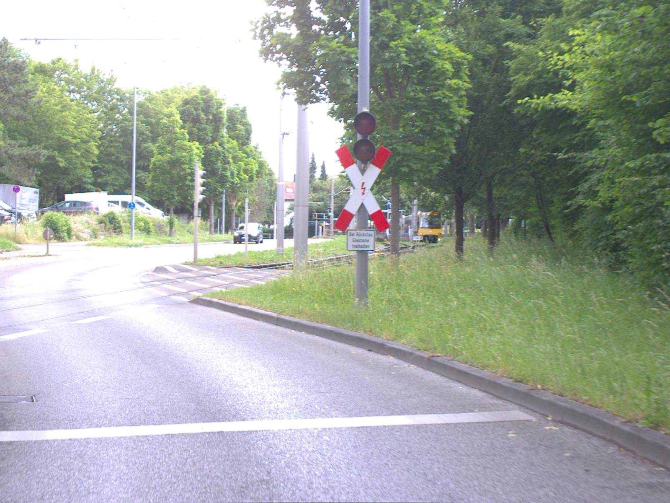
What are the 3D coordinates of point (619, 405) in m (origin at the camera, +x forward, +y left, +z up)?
(10.37, -2.05, -1.10)

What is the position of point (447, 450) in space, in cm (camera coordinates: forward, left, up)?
(962, -75, -132)

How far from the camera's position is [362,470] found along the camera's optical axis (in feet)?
28.5

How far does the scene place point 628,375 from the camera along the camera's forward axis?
1133 cm

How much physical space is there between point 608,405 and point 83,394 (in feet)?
15.7

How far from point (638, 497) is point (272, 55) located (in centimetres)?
2095

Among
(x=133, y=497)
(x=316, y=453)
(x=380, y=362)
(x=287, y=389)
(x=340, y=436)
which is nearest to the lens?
(x=133, y=497)

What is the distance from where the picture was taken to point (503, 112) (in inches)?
1427

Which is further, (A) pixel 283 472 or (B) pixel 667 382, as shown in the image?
(B) pixel 667 382

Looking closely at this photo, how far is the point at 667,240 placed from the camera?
23.2 m

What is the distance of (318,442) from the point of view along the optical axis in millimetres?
9838

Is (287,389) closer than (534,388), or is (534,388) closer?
(534,388)

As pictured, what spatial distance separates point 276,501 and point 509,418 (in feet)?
11.5

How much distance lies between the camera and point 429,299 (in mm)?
21428

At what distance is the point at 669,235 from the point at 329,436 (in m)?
14.3

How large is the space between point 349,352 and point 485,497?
340 inches

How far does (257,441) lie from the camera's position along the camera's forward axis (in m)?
9.97

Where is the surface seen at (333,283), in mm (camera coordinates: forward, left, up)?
(24244, 33, -546)

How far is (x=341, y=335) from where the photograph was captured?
61.0 feet

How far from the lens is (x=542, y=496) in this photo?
795 centimetres

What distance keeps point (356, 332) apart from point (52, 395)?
5.95 meters

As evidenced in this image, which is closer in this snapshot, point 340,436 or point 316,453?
point 316,453

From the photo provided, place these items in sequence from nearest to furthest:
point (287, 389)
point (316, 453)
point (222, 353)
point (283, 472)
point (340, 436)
point (283, 472) → point (316, 453) → point (340, 436) → point (287, 389) → point (222, 353)
